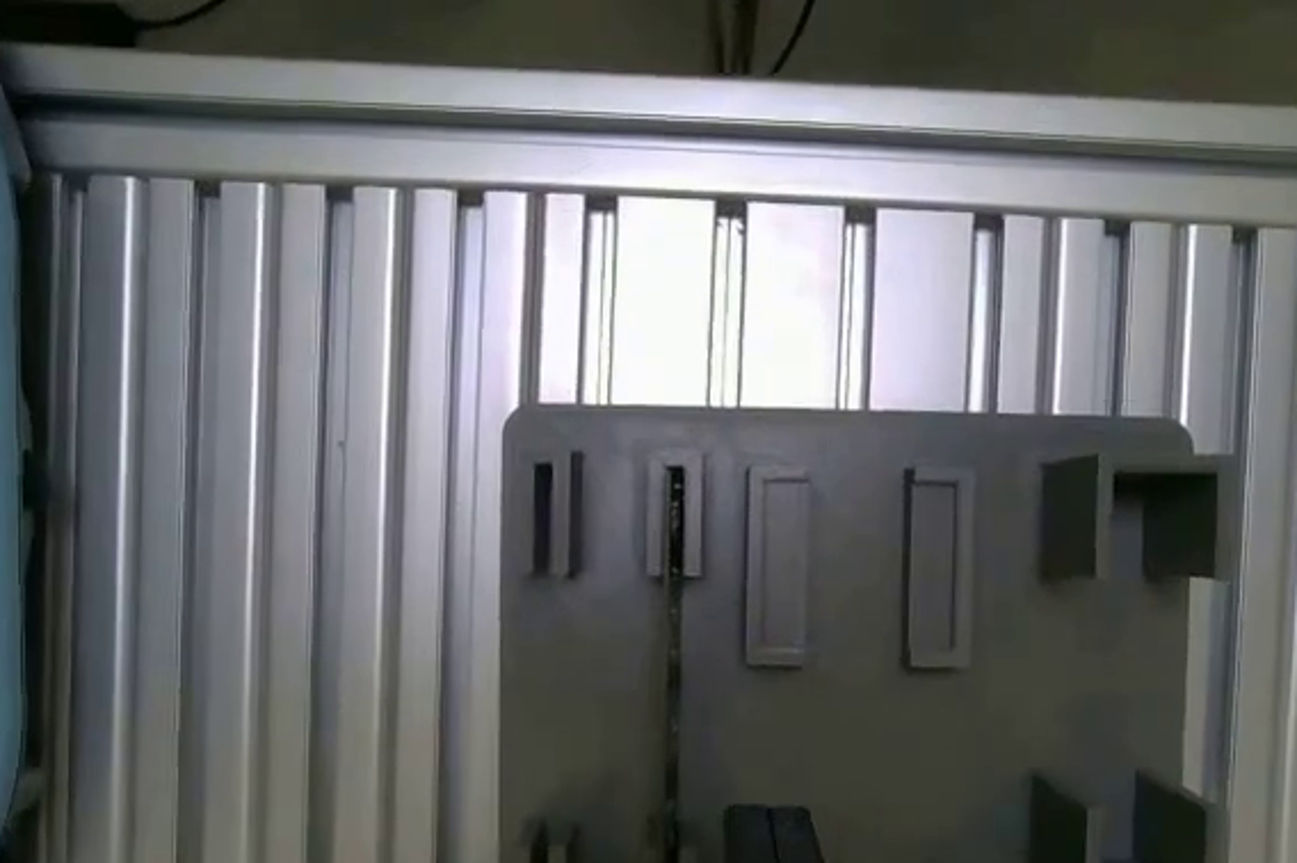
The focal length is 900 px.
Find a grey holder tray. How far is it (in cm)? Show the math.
Position in the image: (937, 628)
Endpoints: (502, 655), (1182, 678)
Apparent size = √((1182 − 502)² + (678 − 655)²) = 680 px
True size ≈ 20.6 cm
Depth = focal length × true size ÷ apparent size = 900 × 20.6 ÷ 680 = 27.3 cm
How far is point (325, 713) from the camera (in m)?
0.275
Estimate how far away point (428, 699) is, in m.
0.275
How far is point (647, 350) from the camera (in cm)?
27.5
